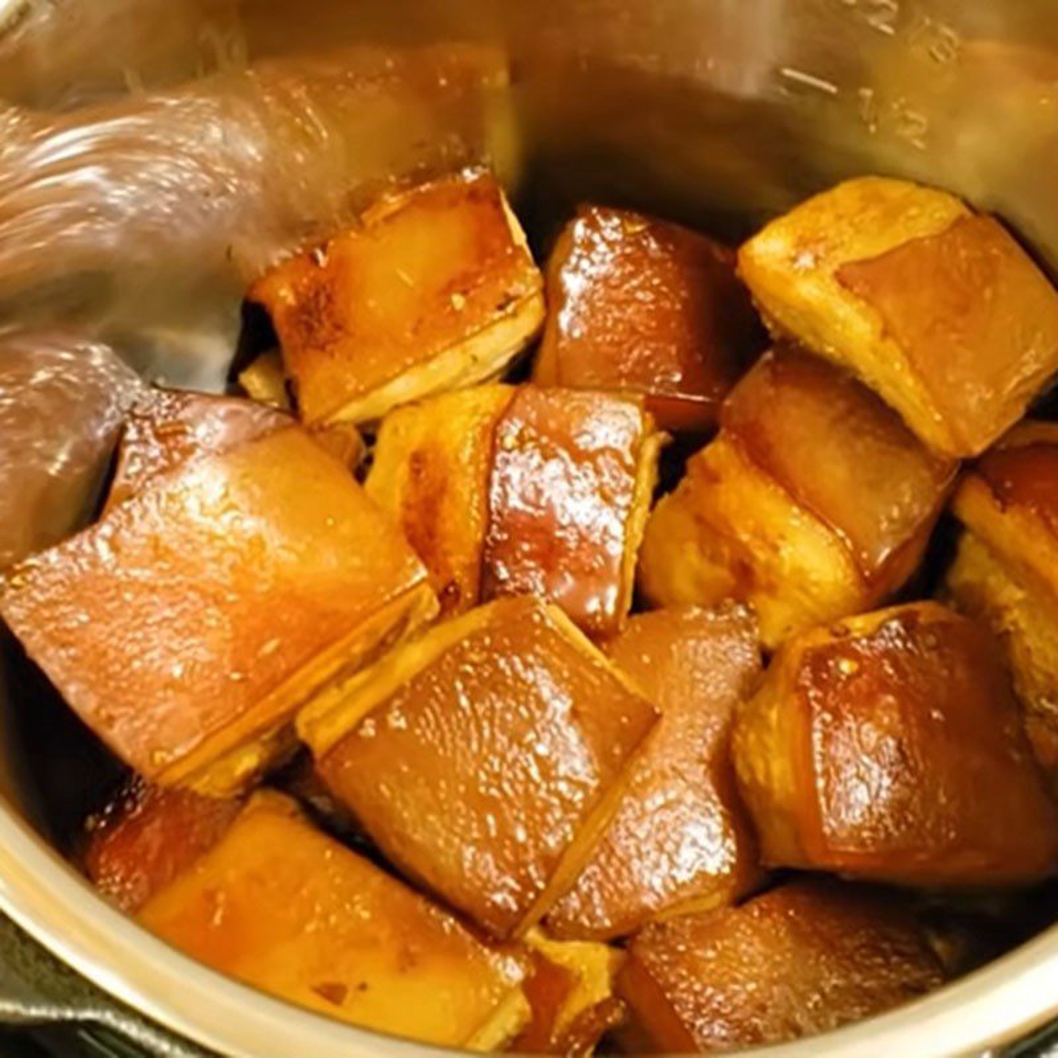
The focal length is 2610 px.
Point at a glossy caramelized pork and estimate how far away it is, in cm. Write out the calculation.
Position in the image: (336, 935)
Opposite edges: (185, 872), (527, 1017)
Size in pixels = √((527 - 185)² + (1017 - 872)²) = 371 px
Real size ≈ 5.8 cm
Depth = focal length × real size / size in pixels = 2610 × 5.8 / 371 = 40.8 cm
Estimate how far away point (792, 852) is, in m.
0.429
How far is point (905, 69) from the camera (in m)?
0.482
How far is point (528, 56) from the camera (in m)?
0.498
